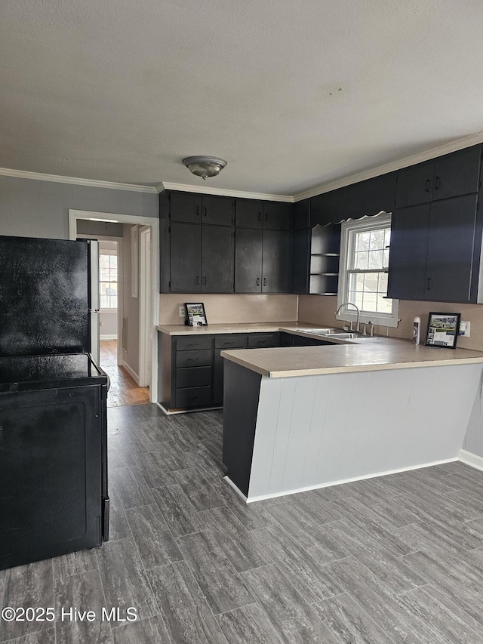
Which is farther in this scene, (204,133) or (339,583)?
(204,133)

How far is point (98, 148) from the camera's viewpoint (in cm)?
334

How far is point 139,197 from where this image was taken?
15.4 ft

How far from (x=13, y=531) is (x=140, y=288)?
12.0ft

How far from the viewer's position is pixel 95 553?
2.18m

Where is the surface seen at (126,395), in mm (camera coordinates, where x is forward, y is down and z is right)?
(5188, 911, -1418)

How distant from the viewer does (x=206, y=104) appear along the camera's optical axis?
252cm

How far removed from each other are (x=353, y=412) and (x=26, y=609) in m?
2.06

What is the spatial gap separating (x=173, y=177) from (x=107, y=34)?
8.00ft

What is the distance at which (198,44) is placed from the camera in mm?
1891

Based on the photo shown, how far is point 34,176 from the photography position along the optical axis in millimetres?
4172

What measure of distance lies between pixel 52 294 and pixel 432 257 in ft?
9.33

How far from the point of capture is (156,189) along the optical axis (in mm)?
4734

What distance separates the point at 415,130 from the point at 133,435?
3358 millimetres

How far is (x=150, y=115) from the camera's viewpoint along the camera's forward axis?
2691 mm

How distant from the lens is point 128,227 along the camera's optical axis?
626cm

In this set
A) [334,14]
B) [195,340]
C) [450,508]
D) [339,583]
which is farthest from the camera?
[195,340]

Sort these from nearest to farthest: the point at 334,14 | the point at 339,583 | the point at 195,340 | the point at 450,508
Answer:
the point at 334,14, the point at 339,583, the point at 450,508, the point at 195,340

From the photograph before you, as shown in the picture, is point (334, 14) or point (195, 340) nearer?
point (334, 14)

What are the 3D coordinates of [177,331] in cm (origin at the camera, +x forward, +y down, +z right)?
(441, 9, -67)

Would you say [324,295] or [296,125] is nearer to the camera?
[296,125]

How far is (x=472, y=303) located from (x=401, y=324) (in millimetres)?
961

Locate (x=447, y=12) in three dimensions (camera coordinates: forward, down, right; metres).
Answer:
(1.65, -1.22, 0.81)
